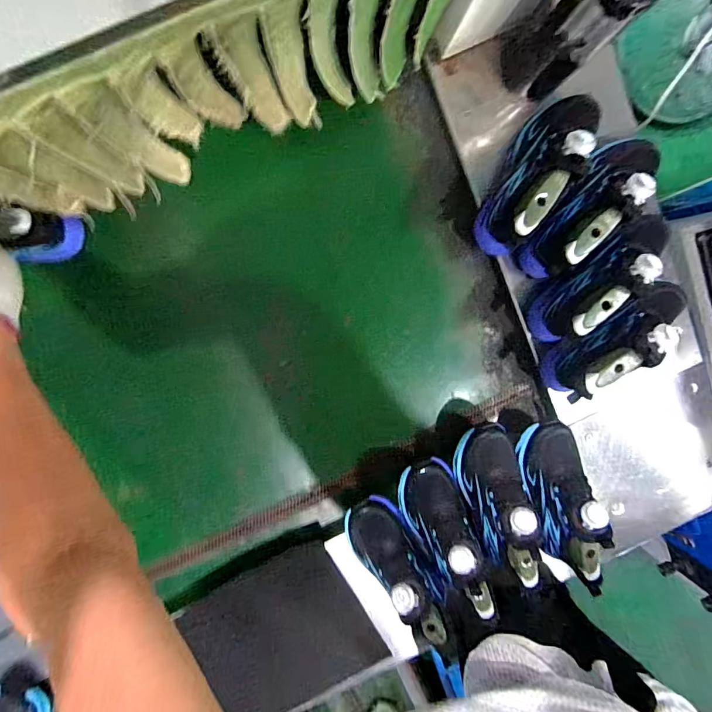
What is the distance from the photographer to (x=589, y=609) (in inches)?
81.74

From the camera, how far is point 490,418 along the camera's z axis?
0.628m

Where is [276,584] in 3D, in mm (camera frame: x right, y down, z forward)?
(-123, 352, 637)

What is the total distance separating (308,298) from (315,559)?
39.9 centimetres

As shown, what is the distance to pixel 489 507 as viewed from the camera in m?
0.554

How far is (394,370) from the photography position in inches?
24.33

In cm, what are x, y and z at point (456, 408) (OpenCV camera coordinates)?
(15.3, 8.1, 62.7)

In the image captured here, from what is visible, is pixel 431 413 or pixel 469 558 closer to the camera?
pixel 469 558

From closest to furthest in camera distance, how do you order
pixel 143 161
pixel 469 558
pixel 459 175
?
1. pixel 143 161
2. pixel 469 558
3. pixel 459 175

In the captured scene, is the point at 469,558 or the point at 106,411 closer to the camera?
the point at 469,558

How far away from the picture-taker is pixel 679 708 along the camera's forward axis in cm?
45.7

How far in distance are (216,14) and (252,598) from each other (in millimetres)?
707

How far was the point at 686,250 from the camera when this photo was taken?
67.8cm

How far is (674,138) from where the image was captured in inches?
51.70

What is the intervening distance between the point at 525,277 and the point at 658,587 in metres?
2.146

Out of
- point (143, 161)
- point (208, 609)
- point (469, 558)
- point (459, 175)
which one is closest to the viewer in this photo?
point (143, 161)

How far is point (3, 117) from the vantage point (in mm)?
308

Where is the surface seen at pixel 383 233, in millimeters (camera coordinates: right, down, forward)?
(40, -175, 590)

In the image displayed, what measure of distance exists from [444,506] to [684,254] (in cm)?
57.6

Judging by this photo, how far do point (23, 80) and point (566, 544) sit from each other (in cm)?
73.4

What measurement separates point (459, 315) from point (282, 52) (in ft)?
1.250

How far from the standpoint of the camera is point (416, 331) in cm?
60.9
